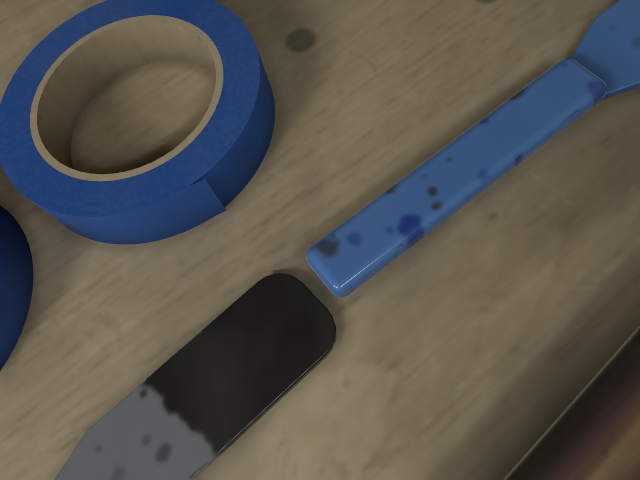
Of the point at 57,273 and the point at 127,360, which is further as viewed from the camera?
the point at 57,273

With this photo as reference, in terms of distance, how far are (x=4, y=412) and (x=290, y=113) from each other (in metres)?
0.160

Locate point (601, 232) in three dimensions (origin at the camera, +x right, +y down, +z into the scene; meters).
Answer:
(0.099, -0.003, 0.201)

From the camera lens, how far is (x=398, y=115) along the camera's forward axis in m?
0.235

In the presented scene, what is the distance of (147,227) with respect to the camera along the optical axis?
219mm

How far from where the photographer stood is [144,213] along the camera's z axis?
0.689ft

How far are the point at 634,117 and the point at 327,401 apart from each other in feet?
0.512

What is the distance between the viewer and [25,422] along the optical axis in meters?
0.207

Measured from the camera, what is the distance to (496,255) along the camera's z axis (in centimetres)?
20.4

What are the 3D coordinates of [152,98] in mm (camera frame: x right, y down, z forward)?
(-76, -64, 261)

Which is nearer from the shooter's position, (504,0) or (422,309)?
(422,309)

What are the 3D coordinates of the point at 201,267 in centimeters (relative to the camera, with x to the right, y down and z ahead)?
(-4.6, 1.1, 22.1)

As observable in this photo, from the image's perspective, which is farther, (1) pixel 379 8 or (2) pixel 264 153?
(1) pixel 379 8

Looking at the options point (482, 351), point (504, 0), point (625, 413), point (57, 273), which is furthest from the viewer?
point (504, 0)

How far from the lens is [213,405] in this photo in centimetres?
19.4

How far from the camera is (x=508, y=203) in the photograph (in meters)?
0.211

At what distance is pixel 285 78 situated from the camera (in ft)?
0.831

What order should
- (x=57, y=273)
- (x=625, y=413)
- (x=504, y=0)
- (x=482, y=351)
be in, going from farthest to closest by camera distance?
(x=504, y=0)
(x=57, y=273)
(x=482, y=351)
(x=625, y=413)

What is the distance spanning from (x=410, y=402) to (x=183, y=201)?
107 millimetres

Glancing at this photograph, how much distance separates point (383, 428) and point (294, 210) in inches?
3.46

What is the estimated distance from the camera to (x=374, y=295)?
0.205 meters

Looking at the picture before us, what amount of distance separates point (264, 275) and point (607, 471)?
126 mm

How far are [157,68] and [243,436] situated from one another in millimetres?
172
